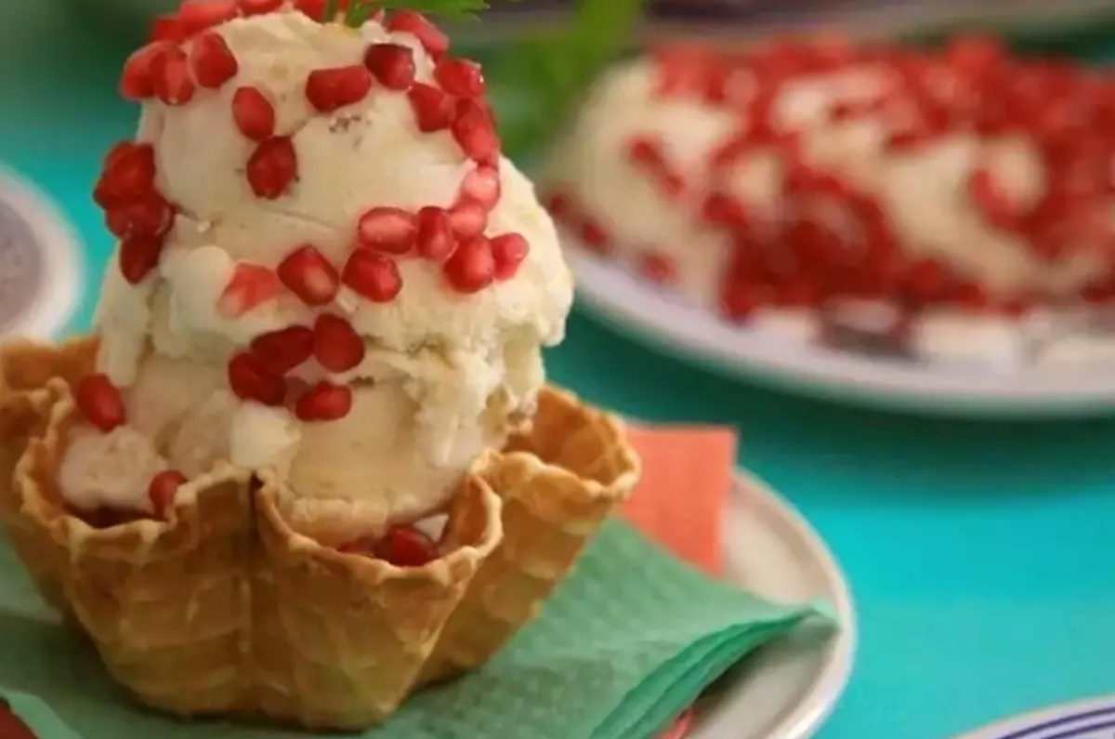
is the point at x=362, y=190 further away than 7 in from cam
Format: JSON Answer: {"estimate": true}
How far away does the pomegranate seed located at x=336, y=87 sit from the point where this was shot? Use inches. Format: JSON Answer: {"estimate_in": 14.6}
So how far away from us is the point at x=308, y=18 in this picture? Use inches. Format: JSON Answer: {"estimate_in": 15.1}
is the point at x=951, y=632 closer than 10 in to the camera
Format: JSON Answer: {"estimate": false}
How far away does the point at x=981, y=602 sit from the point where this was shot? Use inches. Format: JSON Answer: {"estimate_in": 18.6}
